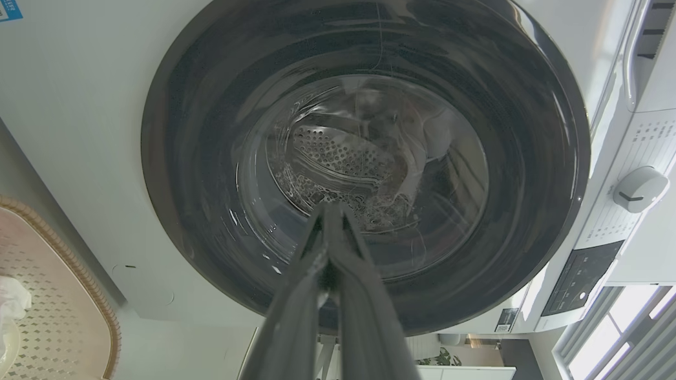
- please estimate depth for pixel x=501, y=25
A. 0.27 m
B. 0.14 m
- A
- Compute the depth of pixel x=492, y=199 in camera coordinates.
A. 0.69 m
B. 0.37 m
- B
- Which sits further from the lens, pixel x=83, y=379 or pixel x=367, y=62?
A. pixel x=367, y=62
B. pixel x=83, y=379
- B
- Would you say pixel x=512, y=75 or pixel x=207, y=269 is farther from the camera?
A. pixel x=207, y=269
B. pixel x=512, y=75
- A
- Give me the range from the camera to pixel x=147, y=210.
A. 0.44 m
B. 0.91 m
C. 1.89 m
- A
